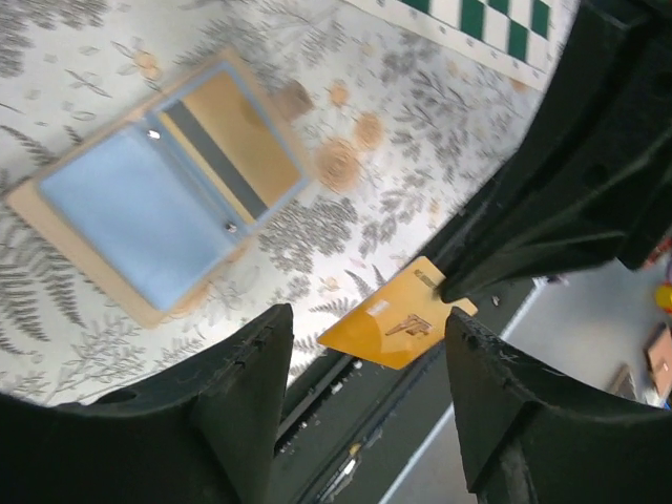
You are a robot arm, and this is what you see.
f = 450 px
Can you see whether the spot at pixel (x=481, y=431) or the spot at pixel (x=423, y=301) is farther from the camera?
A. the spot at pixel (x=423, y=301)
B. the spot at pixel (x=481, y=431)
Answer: A
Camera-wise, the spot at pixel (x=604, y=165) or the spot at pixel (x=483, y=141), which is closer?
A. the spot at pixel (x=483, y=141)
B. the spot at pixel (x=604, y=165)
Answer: B
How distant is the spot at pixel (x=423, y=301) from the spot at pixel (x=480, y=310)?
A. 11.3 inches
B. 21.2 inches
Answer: A
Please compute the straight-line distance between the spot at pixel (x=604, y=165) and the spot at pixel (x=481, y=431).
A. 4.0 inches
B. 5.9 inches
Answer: A
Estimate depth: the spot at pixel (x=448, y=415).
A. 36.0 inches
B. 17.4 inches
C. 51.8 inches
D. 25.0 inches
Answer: B
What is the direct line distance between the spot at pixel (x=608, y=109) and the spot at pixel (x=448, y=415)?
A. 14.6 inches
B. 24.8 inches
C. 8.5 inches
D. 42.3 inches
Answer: A
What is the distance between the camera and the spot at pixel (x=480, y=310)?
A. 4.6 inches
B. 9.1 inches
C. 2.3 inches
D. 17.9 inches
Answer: D
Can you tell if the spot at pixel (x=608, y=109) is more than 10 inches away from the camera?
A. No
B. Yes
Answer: A
